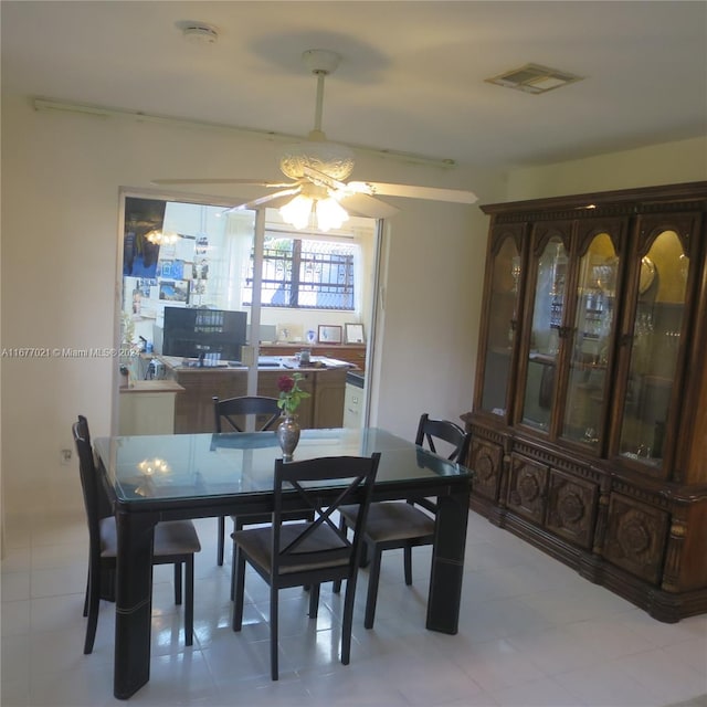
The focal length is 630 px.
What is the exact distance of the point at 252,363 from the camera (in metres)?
4.46

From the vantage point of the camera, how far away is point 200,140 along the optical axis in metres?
4.00

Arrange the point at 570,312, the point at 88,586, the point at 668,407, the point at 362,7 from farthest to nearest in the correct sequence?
the point at 570,312
the point at 668,407
the point at 88,586
the point at 362,7

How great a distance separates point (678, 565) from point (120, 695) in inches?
103

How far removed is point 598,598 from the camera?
11.0ft

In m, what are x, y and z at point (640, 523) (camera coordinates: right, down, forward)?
(1.51, 0.89, 3.29)

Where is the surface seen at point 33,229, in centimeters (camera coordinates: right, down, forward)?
(-191, -74, 374)

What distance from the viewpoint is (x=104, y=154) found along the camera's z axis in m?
3.82

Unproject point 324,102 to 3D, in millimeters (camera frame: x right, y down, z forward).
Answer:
(-149, -1283, 3203)

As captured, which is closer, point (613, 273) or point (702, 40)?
point (702, 40)

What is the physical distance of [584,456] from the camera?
11.9 ft

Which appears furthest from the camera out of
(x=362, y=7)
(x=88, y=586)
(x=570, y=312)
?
(x=570, y=312)

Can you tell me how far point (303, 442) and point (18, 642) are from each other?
4.99 feet

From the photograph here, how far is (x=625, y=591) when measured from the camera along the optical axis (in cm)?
337

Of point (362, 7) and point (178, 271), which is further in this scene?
point (178, 271)

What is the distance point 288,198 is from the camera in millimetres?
3941

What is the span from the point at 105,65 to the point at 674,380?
313 cm

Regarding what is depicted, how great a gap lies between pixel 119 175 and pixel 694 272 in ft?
10.8

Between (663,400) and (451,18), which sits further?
(663,400)

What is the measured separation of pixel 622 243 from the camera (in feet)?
11.4

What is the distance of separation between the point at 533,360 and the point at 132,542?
2774 millimetres

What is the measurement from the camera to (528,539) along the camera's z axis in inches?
158

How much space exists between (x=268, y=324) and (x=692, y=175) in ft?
19.2
